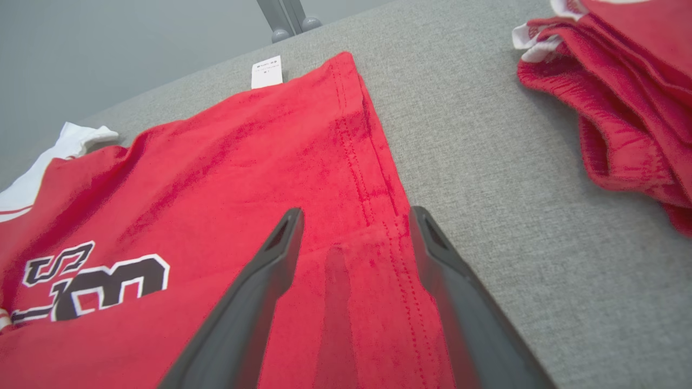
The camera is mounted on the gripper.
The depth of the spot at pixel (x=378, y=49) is 22 centimetres.
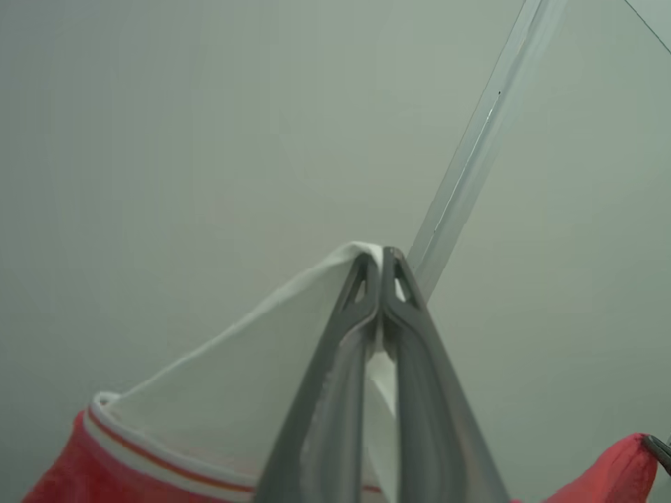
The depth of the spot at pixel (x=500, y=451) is 68 centimetres.
